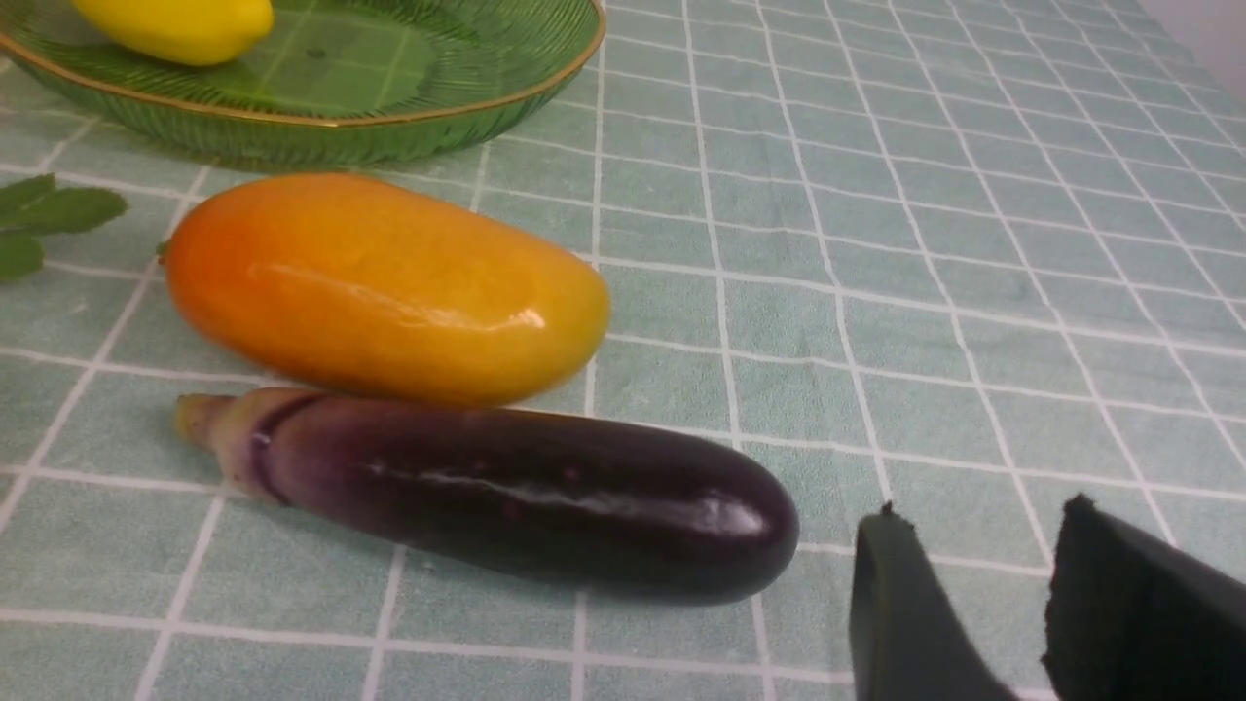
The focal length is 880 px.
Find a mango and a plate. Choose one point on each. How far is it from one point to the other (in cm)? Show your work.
Mango: pixel (388, 287), depth ~ 22.8 cm
Plate: pixel (409, 123), depth ~ 30.6 cm
Difference across the image ~ 6.6 cm
Depth difference = 30.6 - 22.8 = 7.8 cm
Distance = sqrt(difference across the image**2 + depth difference**2) = sqrt(6.6**2 + 7.8**2) = 10.2 cm
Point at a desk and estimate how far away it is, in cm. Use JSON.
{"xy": [925, 243], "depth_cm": 38.0}
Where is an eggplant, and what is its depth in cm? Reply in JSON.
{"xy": [507, 507], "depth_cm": 19.9}
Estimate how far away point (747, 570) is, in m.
0.210
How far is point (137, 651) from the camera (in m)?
0.199
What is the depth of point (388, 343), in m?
0.227
